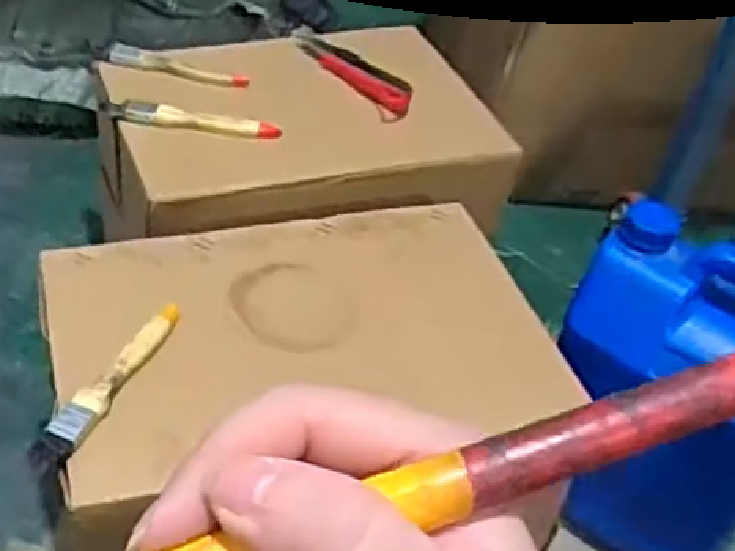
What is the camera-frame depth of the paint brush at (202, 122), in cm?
87.5
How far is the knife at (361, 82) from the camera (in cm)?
91.0
